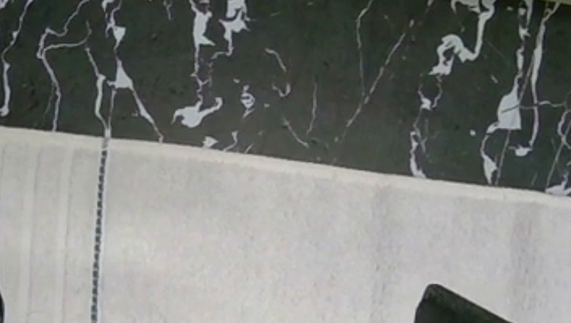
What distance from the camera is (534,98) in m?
0.365

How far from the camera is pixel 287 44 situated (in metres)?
0.327

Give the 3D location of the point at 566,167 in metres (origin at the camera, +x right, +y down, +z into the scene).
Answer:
(0.140, 0.004, 0.369)

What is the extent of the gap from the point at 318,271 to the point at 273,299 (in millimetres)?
25

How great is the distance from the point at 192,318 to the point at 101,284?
4.3 centimetres

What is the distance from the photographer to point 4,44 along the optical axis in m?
0.287

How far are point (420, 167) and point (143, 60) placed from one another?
14.0cm

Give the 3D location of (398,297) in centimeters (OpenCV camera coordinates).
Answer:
(5.2, 6.5, 33.4)

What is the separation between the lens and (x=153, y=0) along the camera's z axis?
30.8 centimetres

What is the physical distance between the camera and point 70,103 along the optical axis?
11.57 inches

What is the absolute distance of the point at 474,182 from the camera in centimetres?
35.2

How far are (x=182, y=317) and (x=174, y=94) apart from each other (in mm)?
98

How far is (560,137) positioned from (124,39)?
0.221 meters

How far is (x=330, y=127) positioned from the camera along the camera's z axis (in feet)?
1.086

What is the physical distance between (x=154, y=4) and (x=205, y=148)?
0.220 ft

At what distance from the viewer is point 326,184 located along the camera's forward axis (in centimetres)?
32.6

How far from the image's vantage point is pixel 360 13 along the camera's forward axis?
1.113 ft

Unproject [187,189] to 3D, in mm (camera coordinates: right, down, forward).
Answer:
(-44, 12, 306)

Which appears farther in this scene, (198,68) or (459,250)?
(459,250)
